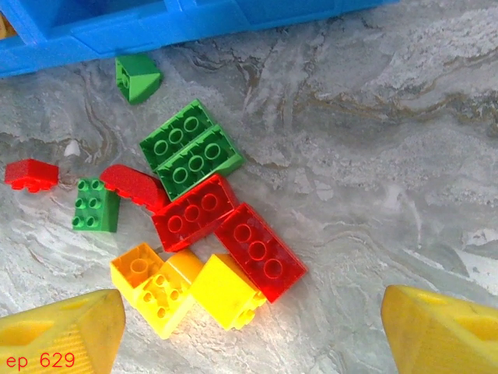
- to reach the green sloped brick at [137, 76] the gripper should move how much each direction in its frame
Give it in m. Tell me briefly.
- Move 0.100 metres to the left, 0.046 metres up and 0.215 metres forward.
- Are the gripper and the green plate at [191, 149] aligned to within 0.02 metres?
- No
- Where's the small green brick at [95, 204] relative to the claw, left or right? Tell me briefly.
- Pretty sure it's left.
